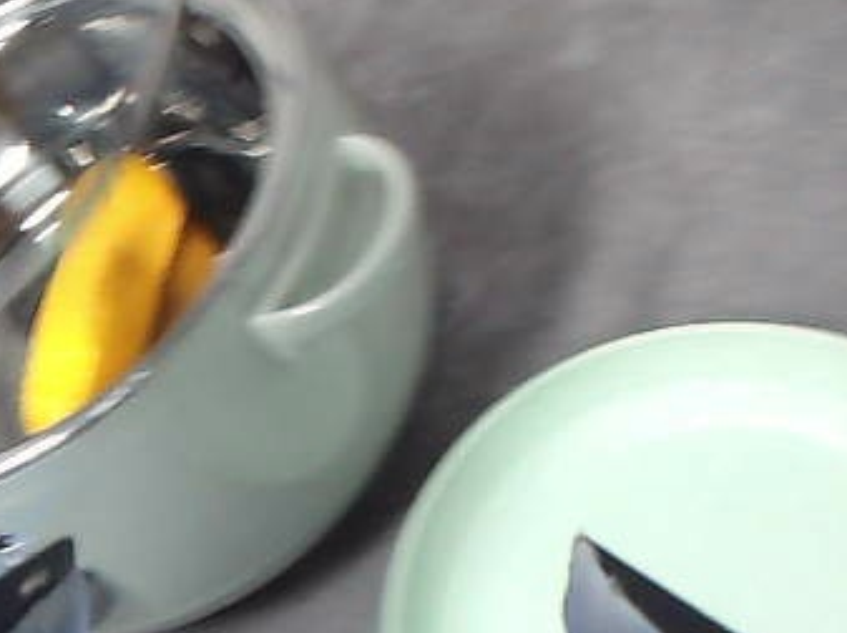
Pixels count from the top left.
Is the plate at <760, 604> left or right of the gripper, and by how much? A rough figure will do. Compared with the fingertips, the plate at <760, 604> sits off to the side by 132 millimeters right.
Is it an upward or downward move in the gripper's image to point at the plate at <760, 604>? From the wrist cam's viewpoint, getting the tool on the plate at <760, 604> means going down.
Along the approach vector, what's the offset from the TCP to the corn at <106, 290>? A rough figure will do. Depth-wise, along the approach, the corn at <106, 290> lies in front of the fingers by 286 millimeters.
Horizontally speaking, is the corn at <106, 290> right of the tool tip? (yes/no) no
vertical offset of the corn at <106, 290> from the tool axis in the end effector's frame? The TCP, moving up or down in the gripper's own frame to center on the corn at <106, 290>, needs to go 60 millimeters down.
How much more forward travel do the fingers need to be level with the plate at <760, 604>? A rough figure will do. The remaining forward travel before the fingers are even with the plate at <760, 604> is 177 millimeters.
